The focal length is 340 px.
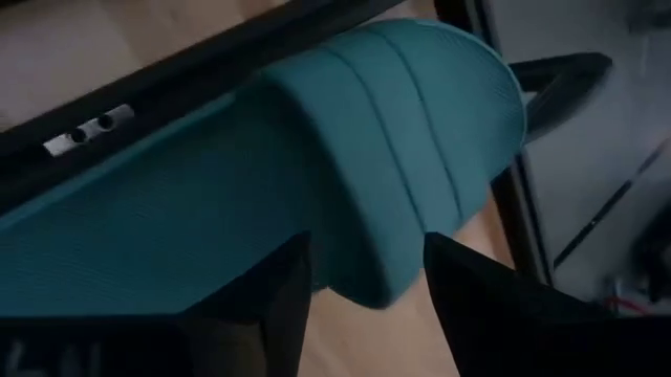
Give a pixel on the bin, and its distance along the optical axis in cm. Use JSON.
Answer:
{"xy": [367, 267], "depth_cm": 12.2}

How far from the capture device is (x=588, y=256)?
2037 millimetres

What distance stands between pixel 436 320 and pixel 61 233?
224 mm

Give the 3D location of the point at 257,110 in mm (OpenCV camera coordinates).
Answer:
(-27, -27, 115)

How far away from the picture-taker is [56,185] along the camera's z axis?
4.42 inches

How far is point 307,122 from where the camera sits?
0.349ft

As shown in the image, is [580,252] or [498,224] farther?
[580,252]

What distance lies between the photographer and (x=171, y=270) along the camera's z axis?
125mm

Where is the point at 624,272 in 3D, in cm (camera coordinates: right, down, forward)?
(195.8, 55.6, 229.3)

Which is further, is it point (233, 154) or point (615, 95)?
point (615, 95)

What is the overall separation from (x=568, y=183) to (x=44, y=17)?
2.172 metres

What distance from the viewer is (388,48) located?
0.407 feet

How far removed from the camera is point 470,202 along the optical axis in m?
0.150

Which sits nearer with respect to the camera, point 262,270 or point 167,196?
point 262,270

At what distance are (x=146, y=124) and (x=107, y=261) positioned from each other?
0.166ft

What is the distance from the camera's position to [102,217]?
11.5cm

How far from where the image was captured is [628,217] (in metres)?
2.205

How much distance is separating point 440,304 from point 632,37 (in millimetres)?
2576
